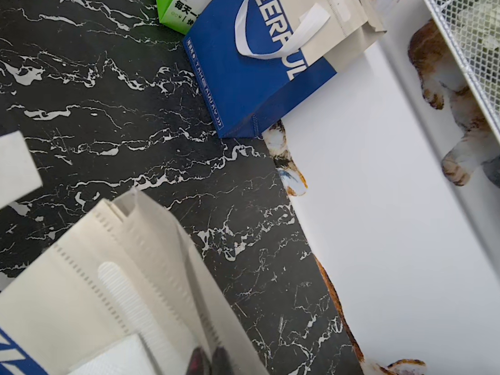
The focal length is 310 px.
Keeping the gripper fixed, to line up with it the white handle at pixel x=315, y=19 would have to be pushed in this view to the left.
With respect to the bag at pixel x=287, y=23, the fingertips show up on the left side of the frame.
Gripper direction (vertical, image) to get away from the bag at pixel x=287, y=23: down.
